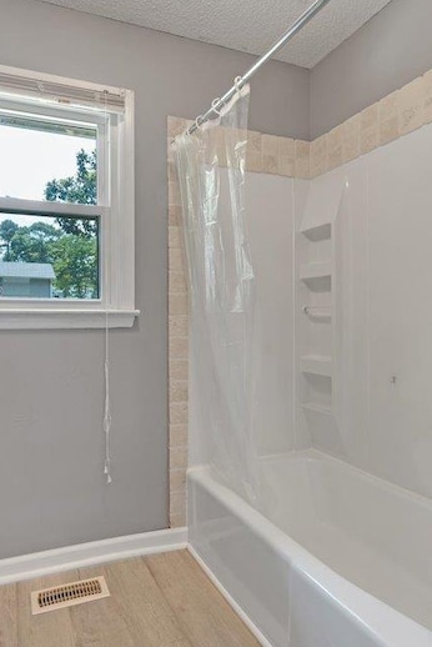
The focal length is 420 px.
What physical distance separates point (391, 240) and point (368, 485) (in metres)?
1.03

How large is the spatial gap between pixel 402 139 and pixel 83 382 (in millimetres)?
1646

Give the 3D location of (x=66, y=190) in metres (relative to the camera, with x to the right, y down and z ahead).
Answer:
(-0.66, -0.58, 1.74)

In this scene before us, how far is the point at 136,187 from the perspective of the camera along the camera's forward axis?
72.8 inches

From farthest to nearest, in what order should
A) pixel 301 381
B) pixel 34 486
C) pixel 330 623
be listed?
pixel 301 381
pixel 34 486
pixel 330 623

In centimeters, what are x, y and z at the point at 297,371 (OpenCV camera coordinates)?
(41, 25, 226)

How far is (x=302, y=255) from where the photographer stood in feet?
7.39

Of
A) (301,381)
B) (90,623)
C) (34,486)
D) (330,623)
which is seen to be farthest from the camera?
(301,381)

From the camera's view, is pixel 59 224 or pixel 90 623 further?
pixel 59 224

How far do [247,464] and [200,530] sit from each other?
40 cm

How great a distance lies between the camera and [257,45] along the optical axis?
2.08m

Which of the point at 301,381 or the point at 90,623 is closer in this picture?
the point at 90,623

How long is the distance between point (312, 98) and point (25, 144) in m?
1.52

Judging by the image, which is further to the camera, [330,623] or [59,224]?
[59,224]

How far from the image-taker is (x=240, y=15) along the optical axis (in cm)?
186

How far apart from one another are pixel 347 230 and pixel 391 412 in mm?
834

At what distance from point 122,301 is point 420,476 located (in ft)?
4.51

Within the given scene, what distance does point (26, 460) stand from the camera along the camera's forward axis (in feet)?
5.38

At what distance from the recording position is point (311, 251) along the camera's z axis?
223 centimetres

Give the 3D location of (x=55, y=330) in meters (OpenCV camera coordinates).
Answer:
(-0.69, 0.03, 1.69)

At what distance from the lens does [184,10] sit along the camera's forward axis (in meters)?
1.80

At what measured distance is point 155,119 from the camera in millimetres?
1895

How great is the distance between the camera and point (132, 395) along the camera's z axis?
185 centimetres
